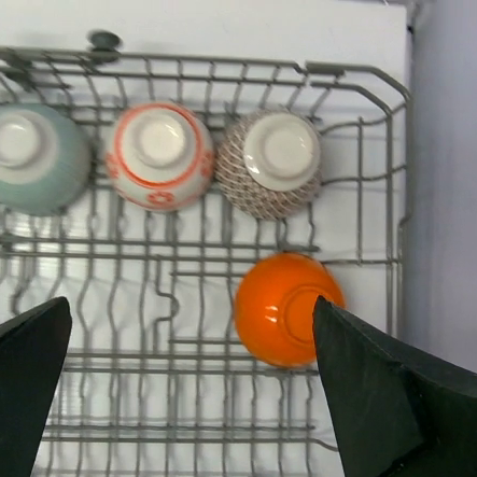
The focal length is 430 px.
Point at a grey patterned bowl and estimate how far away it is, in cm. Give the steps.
Pixel: (281, 151)
Edges: (267, 111), (267, 219)
Apparent size = 219 - 111 = 108 px
Physical size ≈ 10.4 cm
Distance from the camera = focal length * physical size / apparent size = 430 * 10.4 / 108 = 41.4 cm
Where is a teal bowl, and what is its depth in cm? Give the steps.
Pixel: (29, 156)
Edges: (32, 103), (32, 213)
Apparent size = 213 - 103 = 110 px
Physical size ≈ 10.4 cm
Distance from the camera = focal length * physical size / apparent size = 430 * 10.4 / 110 = 40.7 cm
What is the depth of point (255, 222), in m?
0.45
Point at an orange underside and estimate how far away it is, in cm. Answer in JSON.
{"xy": [288, 307], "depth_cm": 38.2}
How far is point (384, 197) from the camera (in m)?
0.46
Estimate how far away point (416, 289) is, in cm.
42.4
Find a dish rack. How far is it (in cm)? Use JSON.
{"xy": [122, 356], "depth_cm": 43.1}
